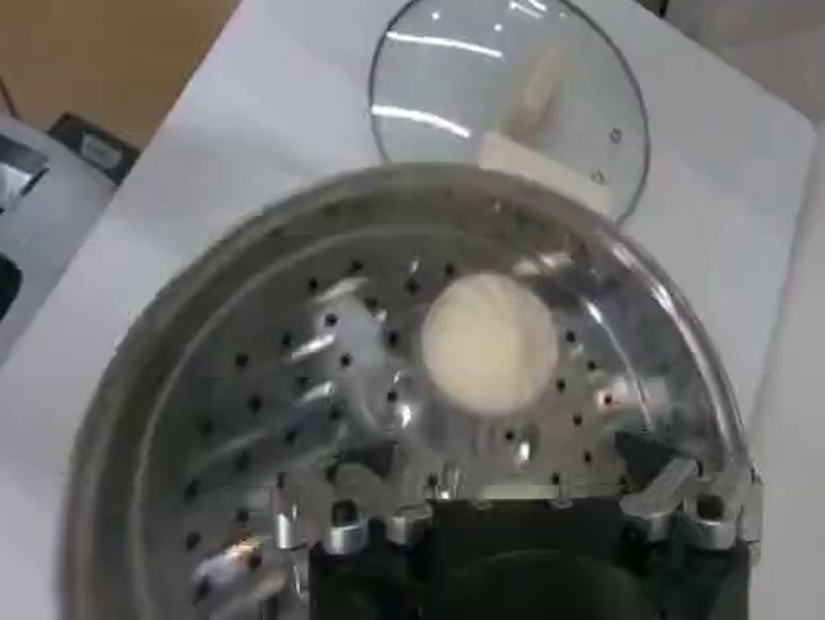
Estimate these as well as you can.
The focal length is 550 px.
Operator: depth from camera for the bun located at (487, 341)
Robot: 10.6in
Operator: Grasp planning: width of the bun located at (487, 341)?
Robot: 2.8in
